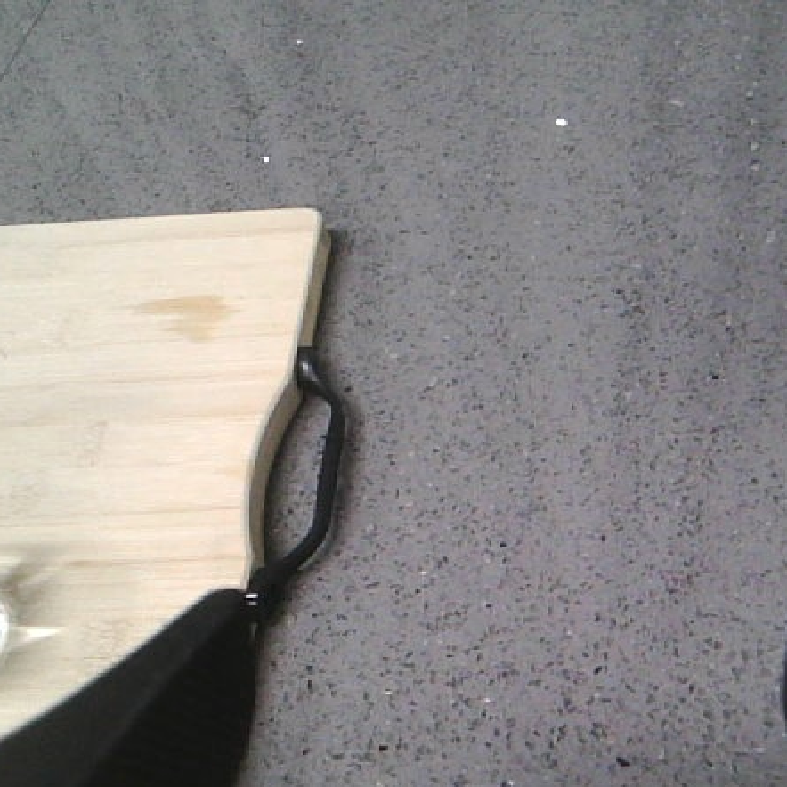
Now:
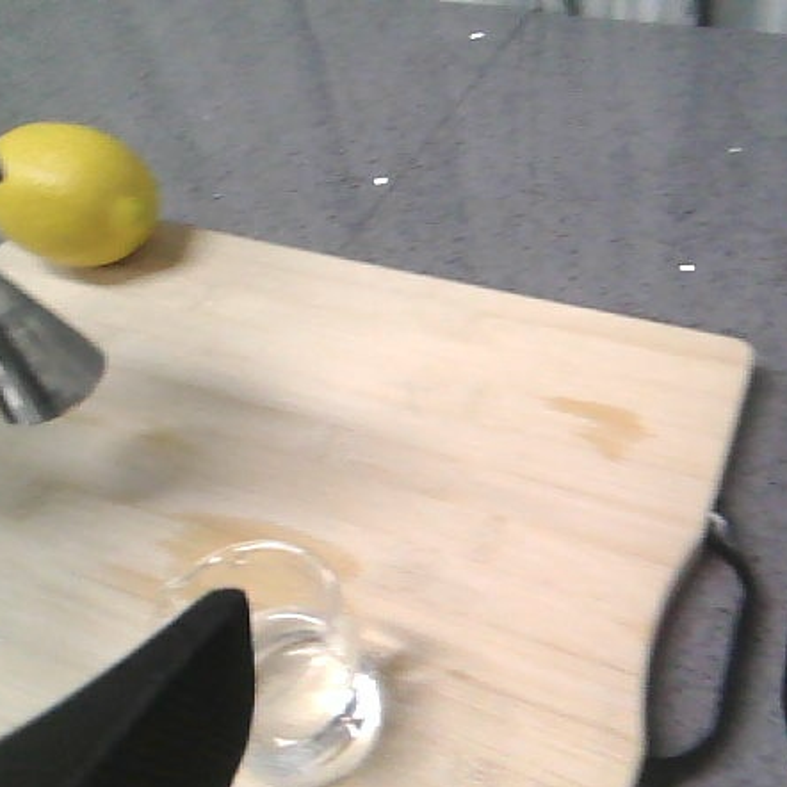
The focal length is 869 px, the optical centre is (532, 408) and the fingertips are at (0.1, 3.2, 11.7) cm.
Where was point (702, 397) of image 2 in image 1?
[279, 266]
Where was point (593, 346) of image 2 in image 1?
[174, 248]
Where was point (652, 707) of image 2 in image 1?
[266, 530]
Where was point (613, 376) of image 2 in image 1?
[195, 270]
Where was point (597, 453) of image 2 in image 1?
[186, 340]
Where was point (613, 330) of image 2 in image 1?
[189, 229]
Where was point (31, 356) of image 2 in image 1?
out of view
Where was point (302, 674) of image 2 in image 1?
out of view
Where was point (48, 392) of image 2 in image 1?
out of view
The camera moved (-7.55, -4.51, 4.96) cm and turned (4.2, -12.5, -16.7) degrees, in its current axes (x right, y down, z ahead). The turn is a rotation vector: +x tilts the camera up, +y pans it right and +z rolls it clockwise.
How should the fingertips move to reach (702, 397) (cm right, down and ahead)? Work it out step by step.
In image 1: (279, 266)
Lens distortion: small
Without the rotation = (279, 266) rotated by (-4.2, 12.5, 16.7) degrees = (514, 297)
Shift in x = 514 - 702 = -188 px
Pixels from centre = 514 - 532 = -18 px
Depth = (focal length * move right - pixels from centre * move ahead) / shift = (869 * (-7.55) - (-18) * 4.96) / (-188) = (-6560.95 - (-89.28)) / (-188) = -6471.67 / (-188) = 34.4 cm
Right of the camera = (x - centre x) * depth / focal length = (702 - 532) * 34.4 / 869 = 6.7 cm
Down from the camera = (y - centre y) * depth / focal length = (397 - 408) * 34.4 / 869 = -0.4 cm
From the fingertips = (right, down, depth) - fingertips = (6.7, -0.4, 34.4) - (0.1, 3.2, 11.7) = (6.6, -3.6, 22.7) cm
Between the fingers? no
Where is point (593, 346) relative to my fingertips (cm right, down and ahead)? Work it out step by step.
In image 1: (174, 248)
Lens distortion: small
Without the rotation = (174, 248) rotated by (-4.2, 12.5, 16.7) degrees = (428, 257)
Shift in x = 428 - 593 = -165 px
Pixels from centre = 428 - 532 = -104 px
Depth = (focal length * move right - pixels from centre * move ahead) / shift = (869 * (-7.55) - (-104) * 4.96) / (-165) = (-6560.95 - (-515.84)) / (-165) = -6045.11 / (-165) = 36.6 cm
Right of the camera = (x - centre x) * depth / focal length = (593 - 532) * 36.6 / 869 = 2.6 cm
Down from the camera = (y - centre y) * depth / focal length = (346 - 408) * 36.6 / 869 = -2.6 cm
From the fingertips = (right, down, depth) - fingertips = (2.6, -2.6, 36.6) - (0.1, 3.2, 11.7) = (2.5, -5.8, 24.9) cm
Between the fingers? no
